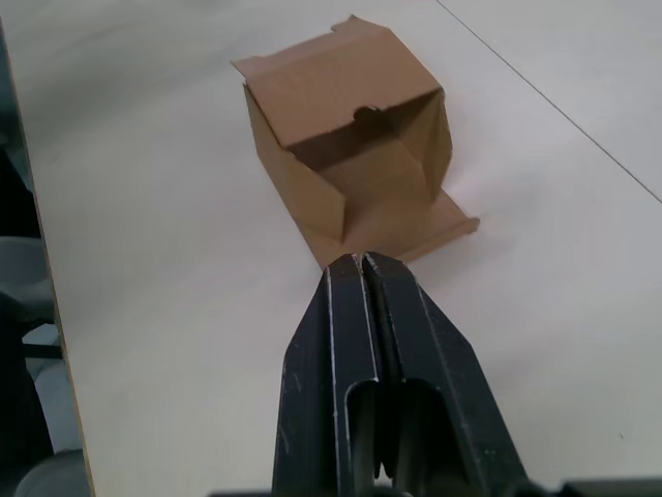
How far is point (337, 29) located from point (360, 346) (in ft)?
0.842

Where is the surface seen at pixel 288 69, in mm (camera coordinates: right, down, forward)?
(-26, -104, 239)

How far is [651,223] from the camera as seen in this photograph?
251 millimetres

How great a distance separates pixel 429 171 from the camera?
0.259 meters

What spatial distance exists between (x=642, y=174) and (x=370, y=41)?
203 millimetres

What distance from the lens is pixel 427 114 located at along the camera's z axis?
241mm

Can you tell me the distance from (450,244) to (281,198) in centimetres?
11.5

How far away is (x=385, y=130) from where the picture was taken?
289 mm

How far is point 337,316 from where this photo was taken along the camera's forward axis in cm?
6.9

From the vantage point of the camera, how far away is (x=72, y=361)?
0.799 ft

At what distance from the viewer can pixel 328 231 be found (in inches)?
9.58

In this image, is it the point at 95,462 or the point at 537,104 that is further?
the point at 537,104

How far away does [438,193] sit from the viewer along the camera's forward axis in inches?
10.10

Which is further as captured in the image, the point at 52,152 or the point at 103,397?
the point at 52,152

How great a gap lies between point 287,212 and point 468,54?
0.212 meters

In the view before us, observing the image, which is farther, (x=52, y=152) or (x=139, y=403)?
(x=52, y=152)

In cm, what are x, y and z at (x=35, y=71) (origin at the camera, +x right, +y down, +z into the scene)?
(-27.7, -16.2, 37.3)

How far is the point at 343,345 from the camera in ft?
0.208

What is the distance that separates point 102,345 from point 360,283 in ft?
0.760

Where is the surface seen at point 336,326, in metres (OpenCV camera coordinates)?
(0.001, 0.013, 0.067)

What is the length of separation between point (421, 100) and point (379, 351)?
211mm
